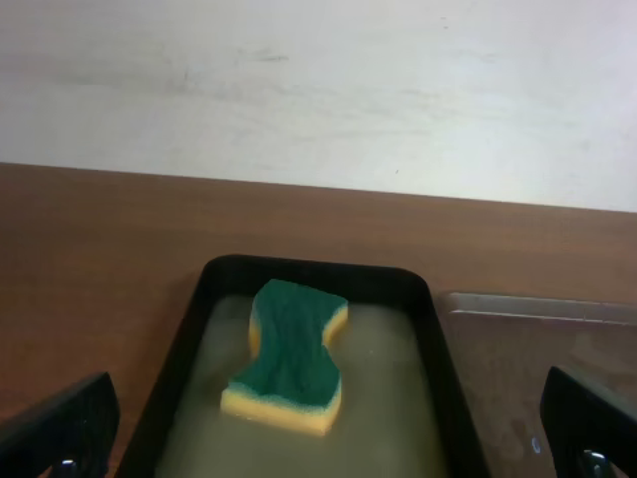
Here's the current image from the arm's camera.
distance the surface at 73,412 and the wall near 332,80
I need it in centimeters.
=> 53.4 cm
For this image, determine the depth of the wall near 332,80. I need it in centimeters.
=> 55.5 cm
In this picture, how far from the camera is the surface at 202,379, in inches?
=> 11.9 in
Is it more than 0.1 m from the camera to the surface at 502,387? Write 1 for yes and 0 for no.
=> 1
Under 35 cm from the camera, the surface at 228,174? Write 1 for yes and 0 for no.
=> 0
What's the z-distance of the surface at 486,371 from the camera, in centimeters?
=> 33.3 cm
